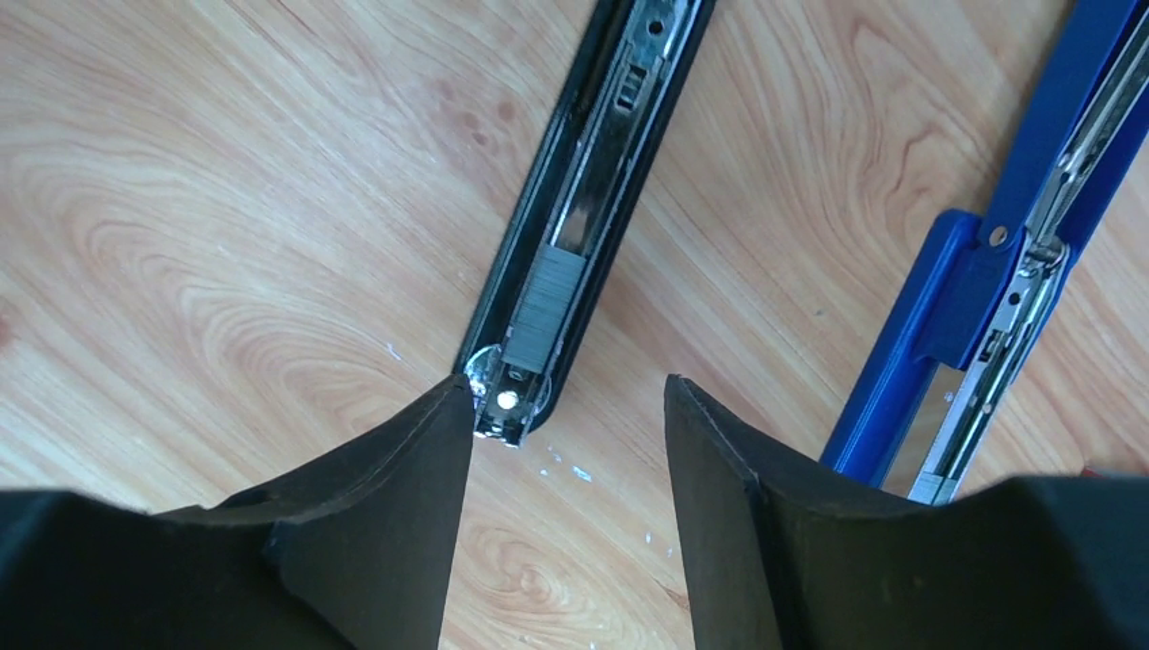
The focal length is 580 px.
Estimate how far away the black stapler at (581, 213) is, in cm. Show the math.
True size ≈ 3.3 cm
Edges: (524, 190), (624, 230)
Apparent size = √((624 - 524)² + (230 - 190)²) = 108 px
Depth = focal length × true size / apparent size = 580 × 3.3 / 108 = 17.7 cm
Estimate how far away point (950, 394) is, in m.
0.180
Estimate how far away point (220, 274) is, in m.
0.183
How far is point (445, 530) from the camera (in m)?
0.116
